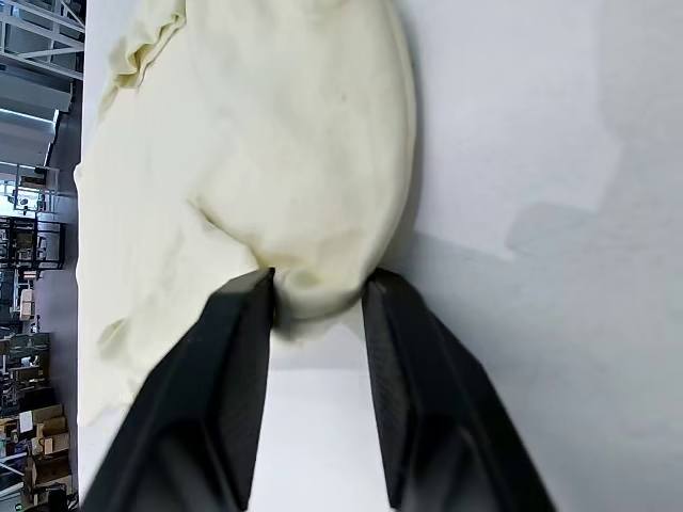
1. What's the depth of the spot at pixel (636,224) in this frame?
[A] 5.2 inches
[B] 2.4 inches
[B]
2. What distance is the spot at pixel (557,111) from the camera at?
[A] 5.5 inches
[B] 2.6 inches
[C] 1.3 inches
[B]
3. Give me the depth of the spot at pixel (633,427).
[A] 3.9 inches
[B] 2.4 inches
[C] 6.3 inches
[B]
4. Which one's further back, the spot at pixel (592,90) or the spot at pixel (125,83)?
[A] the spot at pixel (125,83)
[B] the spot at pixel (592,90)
[A]
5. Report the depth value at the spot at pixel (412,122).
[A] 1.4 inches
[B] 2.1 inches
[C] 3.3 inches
[C]
